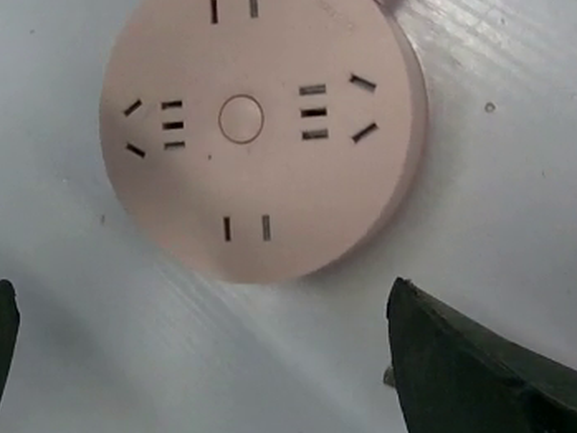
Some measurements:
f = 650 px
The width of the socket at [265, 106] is 10.1 cm.
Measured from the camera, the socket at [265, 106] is 19.1 cm away.
